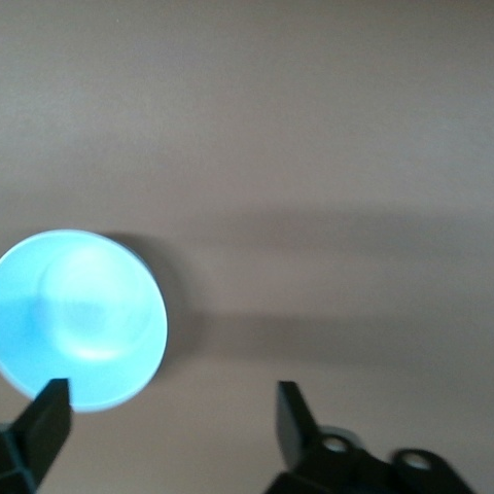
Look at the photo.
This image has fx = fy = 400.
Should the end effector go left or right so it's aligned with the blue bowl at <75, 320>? left
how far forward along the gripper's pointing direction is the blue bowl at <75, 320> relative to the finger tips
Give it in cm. 13.4 cm
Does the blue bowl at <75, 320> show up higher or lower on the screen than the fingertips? higher
